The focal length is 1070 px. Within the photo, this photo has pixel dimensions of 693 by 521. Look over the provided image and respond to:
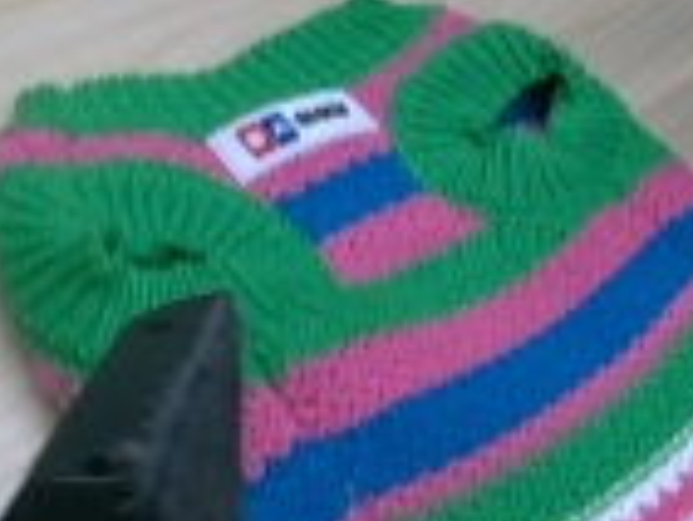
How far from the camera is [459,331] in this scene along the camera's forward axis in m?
0.207

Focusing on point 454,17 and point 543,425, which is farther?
point 454,17

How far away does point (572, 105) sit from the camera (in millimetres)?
263

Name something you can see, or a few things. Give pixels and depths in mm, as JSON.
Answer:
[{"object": "white label", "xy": [292, 130], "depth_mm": 234}, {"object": "sweater", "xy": [523, 385], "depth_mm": 200}]

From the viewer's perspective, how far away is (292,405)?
18.3cm

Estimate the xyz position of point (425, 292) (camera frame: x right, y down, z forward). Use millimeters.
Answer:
(16, 7, 215)

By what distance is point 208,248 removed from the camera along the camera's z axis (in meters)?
0.206

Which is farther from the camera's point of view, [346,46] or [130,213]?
[346,46]

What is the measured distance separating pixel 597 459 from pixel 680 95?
0.142 meters

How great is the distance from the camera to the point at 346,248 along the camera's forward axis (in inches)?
8.65

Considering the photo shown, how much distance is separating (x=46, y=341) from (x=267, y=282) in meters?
0.041

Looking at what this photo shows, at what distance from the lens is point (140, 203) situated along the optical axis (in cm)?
21.4

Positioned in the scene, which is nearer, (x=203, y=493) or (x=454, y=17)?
(x=203, y=493)

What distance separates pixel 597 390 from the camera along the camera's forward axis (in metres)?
0.206

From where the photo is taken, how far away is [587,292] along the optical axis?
0.732ft

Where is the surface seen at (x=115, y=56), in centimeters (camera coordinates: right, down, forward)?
(-5.4, -4.8, 25.7)

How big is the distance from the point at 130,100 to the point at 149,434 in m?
0.168
